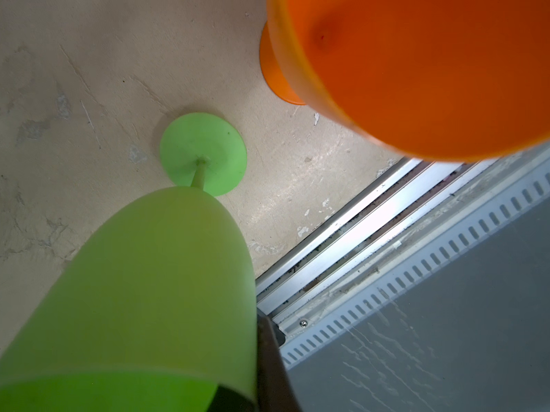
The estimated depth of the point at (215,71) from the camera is 0.19 meters.
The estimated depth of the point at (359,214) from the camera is 0.25 meters.
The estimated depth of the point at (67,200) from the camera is 0.21 meters.
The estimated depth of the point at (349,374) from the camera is 0.34 meters.
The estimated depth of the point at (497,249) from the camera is 0.28 meters.
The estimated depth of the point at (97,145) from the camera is 0.20 meters.
